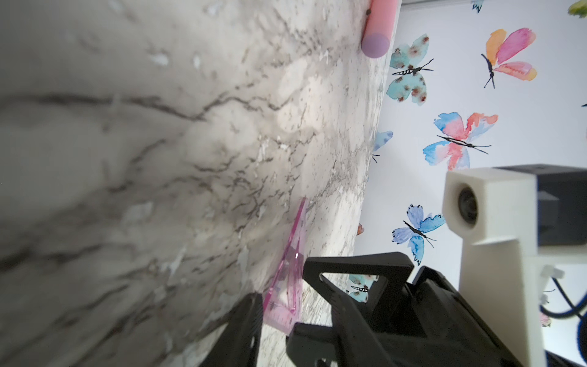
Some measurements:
Find the gripper displacement, left-right and up-down in the camera view, that aligns it with the shorter pink ruler seen at column 282, row 303. Measure in centimeters. 0.9cm to the left / 3.6cm down
gripper pushed 1cm where it points... still short of the shorter pink ruler seen at column 282, row 303? yes
